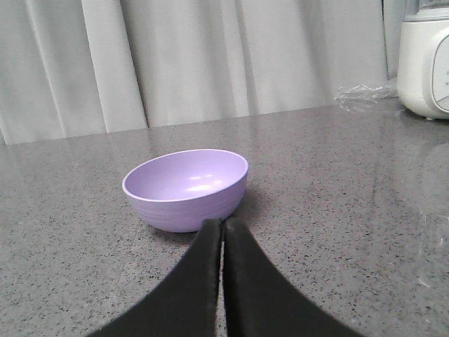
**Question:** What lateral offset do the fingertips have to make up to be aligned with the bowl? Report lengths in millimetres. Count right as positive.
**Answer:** -54

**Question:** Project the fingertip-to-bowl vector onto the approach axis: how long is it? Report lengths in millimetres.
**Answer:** 279

